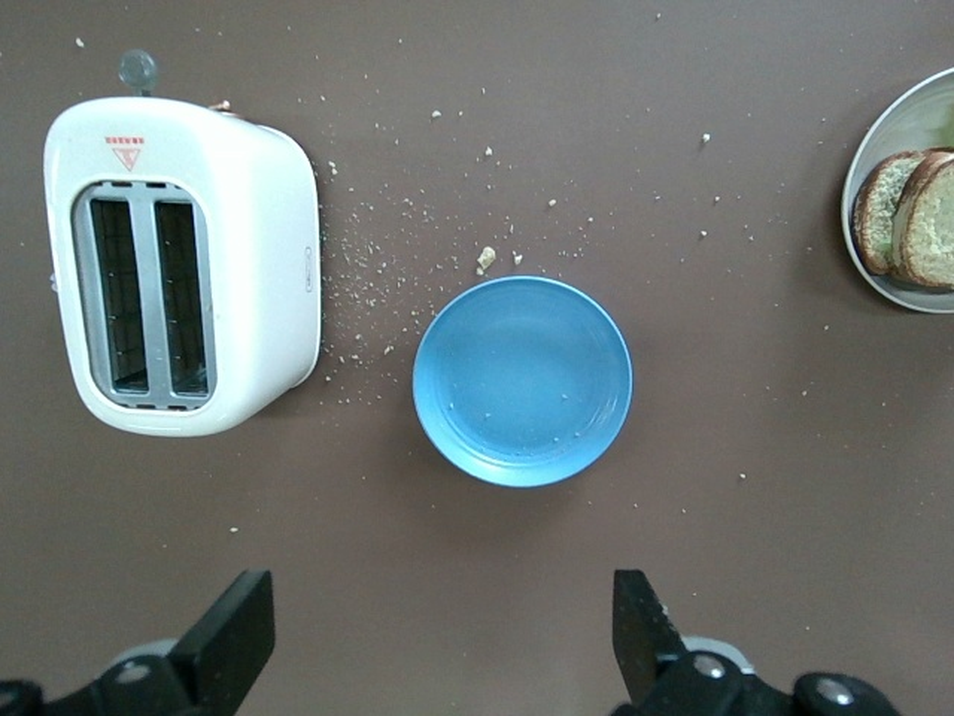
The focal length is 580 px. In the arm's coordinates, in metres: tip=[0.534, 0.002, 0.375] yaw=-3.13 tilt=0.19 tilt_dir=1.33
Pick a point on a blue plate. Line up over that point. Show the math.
Blue plate: pixel (522, 366)
Where the gripper would land: (489, 323)
Offset right in the picture ≈ 0.030 m
Offset up in the picture ≈ -0.041 m
Picture right, in the arm's axes = (cos(yaw), sin(yaw)) = (cos(-3.13), sin(-3.13)) = (-1.000, -0.012)
Picture up, in the arm's axes = (-sin(yaw), cos(yaw)) = (0.012, -1.000)
Move = offset right × picture right + offset up × picture up = 0.030 × (-1.000, -0.012) + (-0.041) × (0.012, -1.000) = (-0.030, 0.041) m
Target = tip + move = (0.534, 0.002) + (-0.030, 0.041) = (0.504, 0.043) m
Distance to move = √((-0.030)² + 0.041²) = 0.051 m
Lined up before the move (within 0.02 m)? 0.051 ≥ 0.02, so no
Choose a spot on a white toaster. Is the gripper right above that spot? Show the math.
White toaster: pixel (184, 205)
Where the gripper would land: (489, 323)
Offset right in the picture ≈ -0.190 m
Offset up in the picture ≈ 0.107 m
Picture right, in the arm's axes = (cos(yaw), sin(yaw)) = (cos(-3.13), sin(-3.13)) = (-1.000, -0.012)
Picture up, in the arm's axes = (-sin(yaw), cos(yaw)) = (0.012, -1.000)
Move = offset right × picture right + offset up × picture up = -0.190 × (-1.000, -0.012) + 0.107 × (0.012, -1.000) = (0.191, -0.105) m
Target = tip + move = (0.534, 0.002) + (0.191, -0.105) = (0.725, -0.103) m
Distance to move = √(0.191² + (-0.105)²) = 0.218 m
Lined up (within 0.02 m)? 0.218 ≥ 0.02, so no
